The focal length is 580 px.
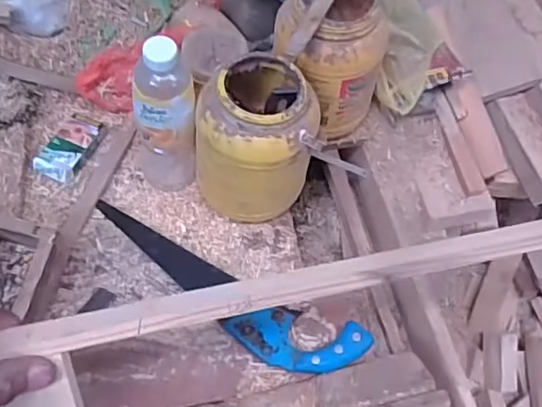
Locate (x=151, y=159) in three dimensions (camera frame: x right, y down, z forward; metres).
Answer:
(-0.170, -0.062, 0.826)

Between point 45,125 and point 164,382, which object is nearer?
point 164,382

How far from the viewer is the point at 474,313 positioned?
1.227 meters

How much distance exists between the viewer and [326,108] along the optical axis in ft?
2.668

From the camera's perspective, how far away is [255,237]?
0.832 m

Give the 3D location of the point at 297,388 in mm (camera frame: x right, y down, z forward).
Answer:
(32, 224, 705)

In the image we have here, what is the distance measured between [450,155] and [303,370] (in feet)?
1.338

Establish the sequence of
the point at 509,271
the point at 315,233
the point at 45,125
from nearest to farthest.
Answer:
1. the point at 45,125
2. the point at 315,233
3. the point at 509,271

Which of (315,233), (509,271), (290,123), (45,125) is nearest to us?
(290,123)

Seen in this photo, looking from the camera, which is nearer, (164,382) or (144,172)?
(164,382)

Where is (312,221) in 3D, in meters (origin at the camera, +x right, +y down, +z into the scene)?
(0.071, 0.032, 1.010)

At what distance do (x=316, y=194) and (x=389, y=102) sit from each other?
239 mm

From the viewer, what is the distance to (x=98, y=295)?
77.2 centimetres

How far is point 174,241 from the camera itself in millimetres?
812

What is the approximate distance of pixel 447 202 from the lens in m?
0.875

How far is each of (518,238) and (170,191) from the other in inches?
20.58

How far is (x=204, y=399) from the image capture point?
2.336ft

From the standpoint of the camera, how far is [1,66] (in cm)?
86.0

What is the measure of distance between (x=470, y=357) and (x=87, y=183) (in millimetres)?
852

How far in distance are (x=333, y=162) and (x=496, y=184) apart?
29.7 centimetres

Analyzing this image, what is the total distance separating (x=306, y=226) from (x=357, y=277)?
579mm

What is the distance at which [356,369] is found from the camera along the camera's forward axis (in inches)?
28.46

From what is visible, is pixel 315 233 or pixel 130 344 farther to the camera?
pixel 315 233
